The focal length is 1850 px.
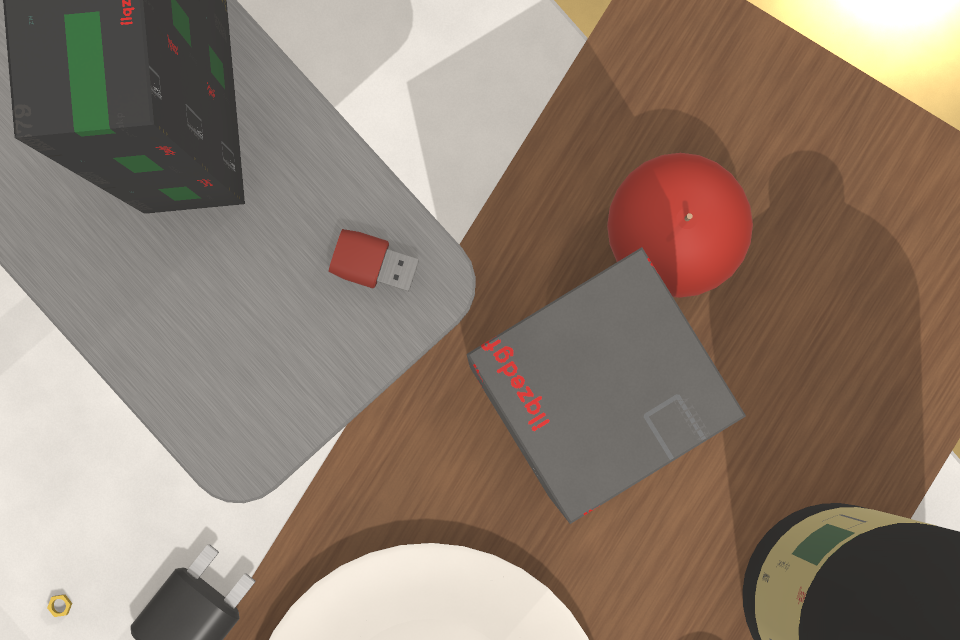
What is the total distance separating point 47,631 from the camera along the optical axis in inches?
34.53

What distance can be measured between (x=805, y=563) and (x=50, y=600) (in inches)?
14.07

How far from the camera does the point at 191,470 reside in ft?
2.165

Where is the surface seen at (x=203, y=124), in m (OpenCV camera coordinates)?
(-0.086, -0.061, 0.574)

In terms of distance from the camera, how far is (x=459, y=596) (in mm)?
867

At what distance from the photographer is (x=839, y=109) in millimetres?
888

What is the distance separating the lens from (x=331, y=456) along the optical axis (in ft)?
2.888

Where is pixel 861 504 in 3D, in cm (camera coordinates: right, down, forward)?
(18.1, 8.8, 87.9)

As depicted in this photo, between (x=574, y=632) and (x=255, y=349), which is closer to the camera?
(x=255, y=349)

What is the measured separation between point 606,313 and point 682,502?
0.230 meters

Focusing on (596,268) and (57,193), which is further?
(596,268)

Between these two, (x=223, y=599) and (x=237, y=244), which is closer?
(x=237, y=244)

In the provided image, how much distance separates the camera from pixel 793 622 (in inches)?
28.91

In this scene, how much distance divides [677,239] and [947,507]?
192mm

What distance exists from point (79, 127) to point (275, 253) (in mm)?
190

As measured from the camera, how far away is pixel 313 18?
891mm

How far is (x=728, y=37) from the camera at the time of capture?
0.890 meters
